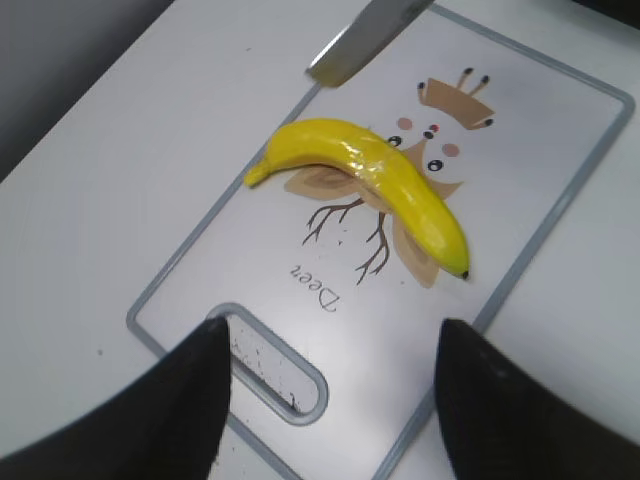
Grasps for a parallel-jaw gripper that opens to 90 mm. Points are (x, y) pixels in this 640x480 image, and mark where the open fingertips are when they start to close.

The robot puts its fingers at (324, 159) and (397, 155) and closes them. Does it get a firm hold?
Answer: No

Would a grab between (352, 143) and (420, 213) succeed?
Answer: No

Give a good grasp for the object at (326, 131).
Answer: [[356, 203], [391, 132]]

